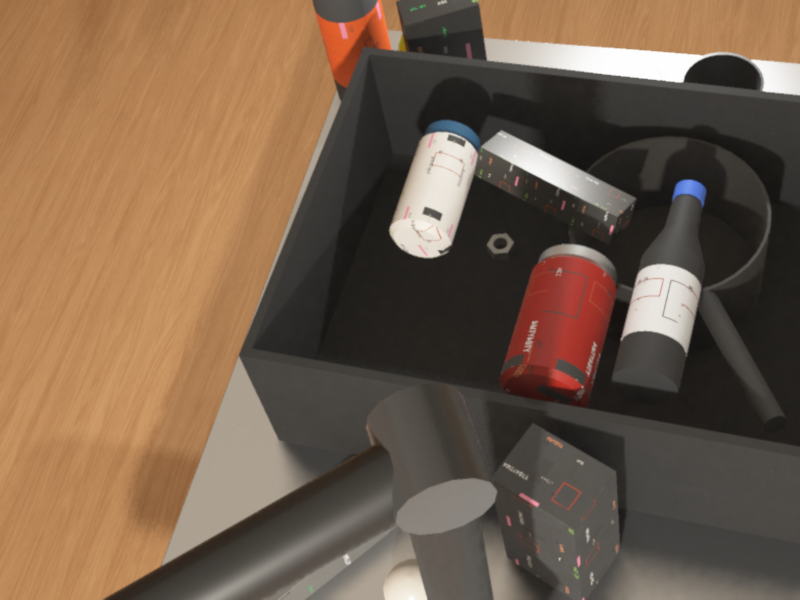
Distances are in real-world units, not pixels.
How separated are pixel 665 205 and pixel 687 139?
0.11 m

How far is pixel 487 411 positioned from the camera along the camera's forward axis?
1.26m

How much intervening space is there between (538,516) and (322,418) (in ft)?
0.90

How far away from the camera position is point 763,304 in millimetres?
1447

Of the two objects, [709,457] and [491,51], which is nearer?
[709,457]

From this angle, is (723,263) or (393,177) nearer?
(723,263)

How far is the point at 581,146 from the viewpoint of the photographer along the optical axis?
1.53 m

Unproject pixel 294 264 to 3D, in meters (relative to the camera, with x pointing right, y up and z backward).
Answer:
(-0.105, 0.035, -1.385)

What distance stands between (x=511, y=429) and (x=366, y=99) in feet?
1.44

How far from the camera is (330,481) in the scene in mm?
808

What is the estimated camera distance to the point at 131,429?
2305 mm

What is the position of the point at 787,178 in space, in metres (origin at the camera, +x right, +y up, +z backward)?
(0.412, 0.129, -1.475)

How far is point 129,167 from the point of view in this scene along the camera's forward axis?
263.3 centimetres

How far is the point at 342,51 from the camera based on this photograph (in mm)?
1603

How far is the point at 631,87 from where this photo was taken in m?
1.43

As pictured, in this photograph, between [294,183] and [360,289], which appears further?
[294,183]

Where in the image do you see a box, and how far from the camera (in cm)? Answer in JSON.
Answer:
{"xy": [558, 512], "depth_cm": 117.1}

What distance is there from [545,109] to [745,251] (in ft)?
0.86
